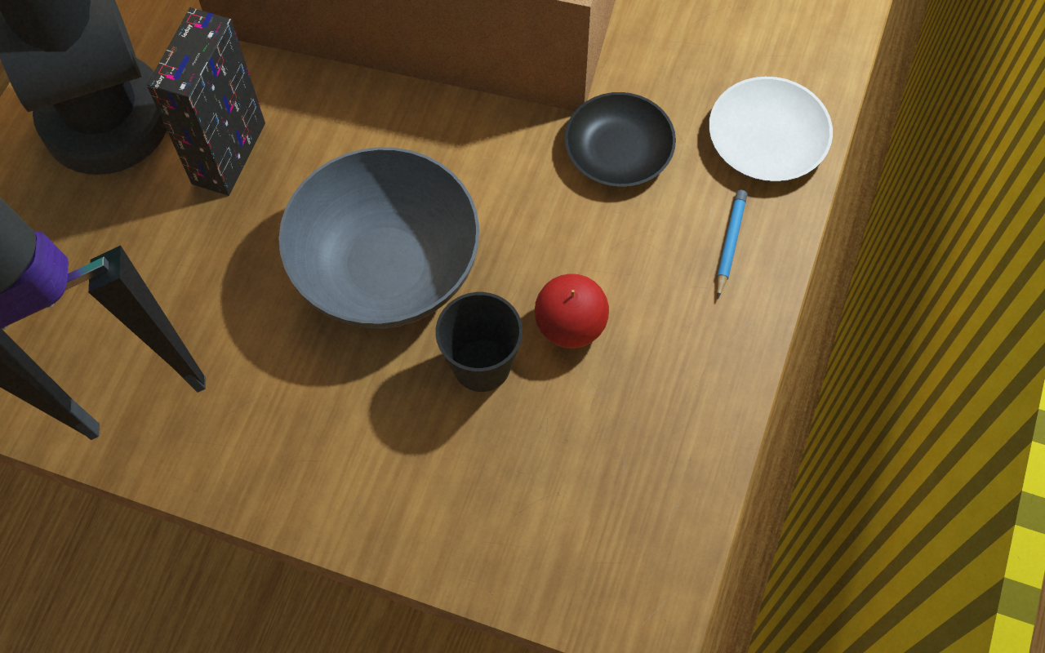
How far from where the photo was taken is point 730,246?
1.273m

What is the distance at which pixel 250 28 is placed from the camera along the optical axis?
136.3cm

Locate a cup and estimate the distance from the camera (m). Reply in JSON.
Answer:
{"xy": [479, 339], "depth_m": 1.240}

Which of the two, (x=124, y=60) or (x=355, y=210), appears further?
(x=355, y=210)

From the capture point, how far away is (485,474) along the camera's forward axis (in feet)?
3.908

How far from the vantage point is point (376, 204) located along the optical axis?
4.242 feet

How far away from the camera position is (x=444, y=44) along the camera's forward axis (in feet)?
4.274

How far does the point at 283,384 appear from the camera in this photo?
4.031 feet

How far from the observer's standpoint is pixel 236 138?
1.285 m

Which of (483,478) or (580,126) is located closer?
(483,478)

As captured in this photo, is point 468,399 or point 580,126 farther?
point 580,126

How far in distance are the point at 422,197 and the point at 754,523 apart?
1063 millimetres

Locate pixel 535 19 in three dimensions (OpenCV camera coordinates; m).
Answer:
(0.012, -0.283, 1.232)

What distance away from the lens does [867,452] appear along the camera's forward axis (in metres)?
1.420

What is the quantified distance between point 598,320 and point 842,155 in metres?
0.325

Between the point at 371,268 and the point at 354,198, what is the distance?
71 mm

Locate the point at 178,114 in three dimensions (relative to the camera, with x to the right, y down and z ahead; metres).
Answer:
(-0.308, -0.190, 1.192)

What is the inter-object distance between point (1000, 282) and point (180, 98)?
0.696 meters
